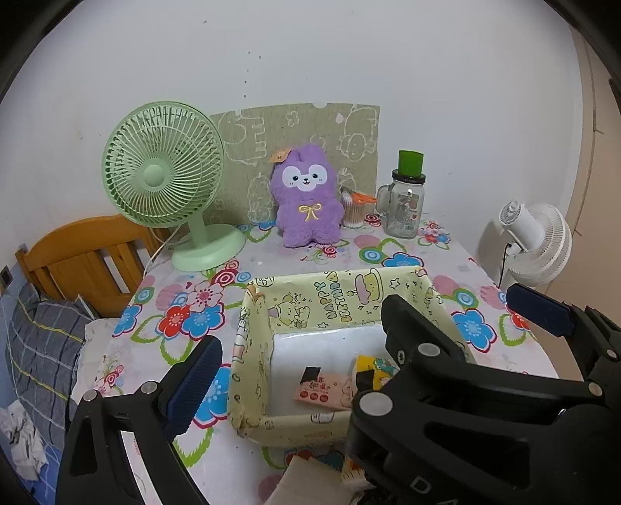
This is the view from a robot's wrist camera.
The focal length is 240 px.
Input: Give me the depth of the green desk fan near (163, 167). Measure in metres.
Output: 0.269 m.
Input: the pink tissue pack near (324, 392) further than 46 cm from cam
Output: No.
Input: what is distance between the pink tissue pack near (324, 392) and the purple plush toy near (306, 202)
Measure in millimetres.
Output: 340 mm.
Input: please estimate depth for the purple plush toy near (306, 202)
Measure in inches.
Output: 17.5 in.
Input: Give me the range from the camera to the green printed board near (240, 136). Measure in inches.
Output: 18.0 in.
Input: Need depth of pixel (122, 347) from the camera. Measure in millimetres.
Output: 278 mm.
